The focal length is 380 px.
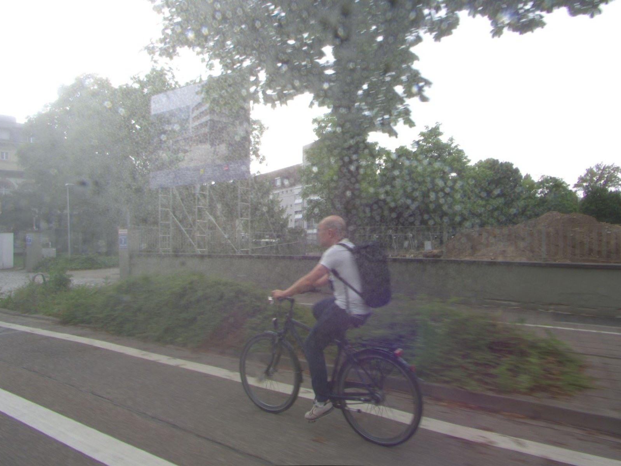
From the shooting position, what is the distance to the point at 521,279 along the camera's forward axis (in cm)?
787

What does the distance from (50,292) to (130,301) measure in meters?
3.57

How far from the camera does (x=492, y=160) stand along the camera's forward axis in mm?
65363

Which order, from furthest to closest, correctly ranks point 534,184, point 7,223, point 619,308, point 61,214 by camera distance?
point 534,184 > point 61,214 > point 7,223 > point 619,308

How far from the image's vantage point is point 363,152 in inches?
222

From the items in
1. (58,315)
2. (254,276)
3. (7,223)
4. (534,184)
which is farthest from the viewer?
(534,184)

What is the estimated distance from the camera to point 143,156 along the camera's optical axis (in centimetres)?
2432

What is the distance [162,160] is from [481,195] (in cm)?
6300

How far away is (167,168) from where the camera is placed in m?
14.6

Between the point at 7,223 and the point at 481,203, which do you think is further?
the point at 481,203

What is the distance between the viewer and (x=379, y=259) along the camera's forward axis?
282 cm

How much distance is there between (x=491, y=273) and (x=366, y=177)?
13.6 feet

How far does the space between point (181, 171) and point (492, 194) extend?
6138 centimetres

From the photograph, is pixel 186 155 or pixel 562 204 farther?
pixel 562 204

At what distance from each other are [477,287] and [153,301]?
6693 millimetres

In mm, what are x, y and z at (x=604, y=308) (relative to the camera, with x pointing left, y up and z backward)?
(-5612, -1390, -7132)

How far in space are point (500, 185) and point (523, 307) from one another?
2994 inches

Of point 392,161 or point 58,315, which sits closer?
point 58,315

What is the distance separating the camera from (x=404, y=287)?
276 cm

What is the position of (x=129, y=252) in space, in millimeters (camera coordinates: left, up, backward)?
(6933, -712, -14724)

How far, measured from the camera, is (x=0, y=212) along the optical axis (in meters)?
36.9

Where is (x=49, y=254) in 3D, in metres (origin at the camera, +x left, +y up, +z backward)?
(15.17, -1.24, -22.51)

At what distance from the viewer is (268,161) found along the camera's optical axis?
32.1 meters
